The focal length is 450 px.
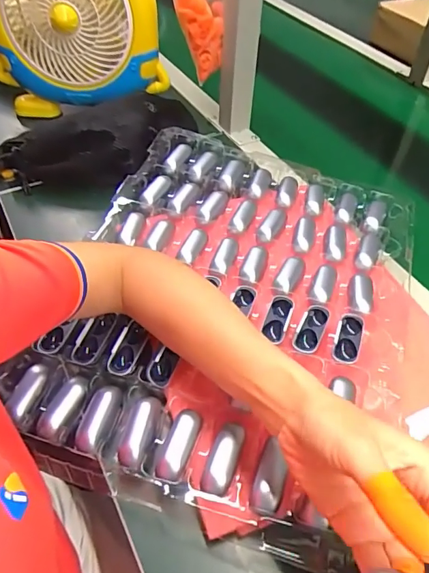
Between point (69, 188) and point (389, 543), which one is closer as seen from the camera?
point (389, 543)

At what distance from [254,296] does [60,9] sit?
0.483m

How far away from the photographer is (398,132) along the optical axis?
83.0 cm

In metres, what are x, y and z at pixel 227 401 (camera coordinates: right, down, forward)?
(0.011, 0.094, 0.379)

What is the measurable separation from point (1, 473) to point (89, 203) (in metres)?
0.398

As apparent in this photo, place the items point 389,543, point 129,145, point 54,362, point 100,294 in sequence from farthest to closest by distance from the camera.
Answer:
point 129,145, point 54,362, point 100,294, point 389,543

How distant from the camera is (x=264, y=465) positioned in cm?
34.4

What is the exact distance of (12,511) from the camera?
27.3 centimetres

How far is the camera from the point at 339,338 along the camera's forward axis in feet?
1.397

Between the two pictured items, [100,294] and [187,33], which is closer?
[100,294]

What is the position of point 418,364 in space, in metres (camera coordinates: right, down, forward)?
(0.196, 0.074, 0.434)

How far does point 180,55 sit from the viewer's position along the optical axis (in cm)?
122.1

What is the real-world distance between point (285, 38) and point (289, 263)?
0.923m

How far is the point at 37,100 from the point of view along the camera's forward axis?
0.726 metres

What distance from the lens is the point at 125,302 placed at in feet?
1.253

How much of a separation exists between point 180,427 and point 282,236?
0.821 feet

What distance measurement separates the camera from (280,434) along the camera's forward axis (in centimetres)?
29.0

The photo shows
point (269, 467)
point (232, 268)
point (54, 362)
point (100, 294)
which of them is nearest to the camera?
point (269, 467)

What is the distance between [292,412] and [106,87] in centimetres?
60.3

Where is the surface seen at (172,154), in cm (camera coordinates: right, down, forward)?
(-5.5, -17.2, 58.6)

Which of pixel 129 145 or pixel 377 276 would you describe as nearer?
pixel 377 276

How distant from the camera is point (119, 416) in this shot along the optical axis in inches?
15.39

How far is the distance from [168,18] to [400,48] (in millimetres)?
582
